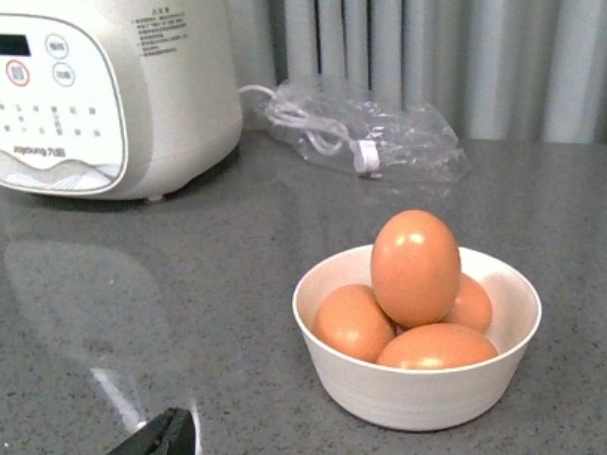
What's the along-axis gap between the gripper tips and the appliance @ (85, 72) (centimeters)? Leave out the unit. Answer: 36.1
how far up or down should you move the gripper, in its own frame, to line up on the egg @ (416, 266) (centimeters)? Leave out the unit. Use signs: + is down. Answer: 5.1
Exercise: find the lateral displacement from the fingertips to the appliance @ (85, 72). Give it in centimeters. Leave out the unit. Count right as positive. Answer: -21.4
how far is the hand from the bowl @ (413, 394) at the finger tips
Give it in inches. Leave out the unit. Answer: 5.8
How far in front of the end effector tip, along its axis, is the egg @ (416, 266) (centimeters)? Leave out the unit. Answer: 15.9
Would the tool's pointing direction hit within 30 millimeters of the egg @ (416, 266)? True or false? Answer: False
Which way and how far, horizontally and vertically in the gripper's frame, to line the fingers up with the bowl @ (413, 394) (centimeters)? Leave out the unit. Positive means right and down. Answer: (0.7, 8.9)
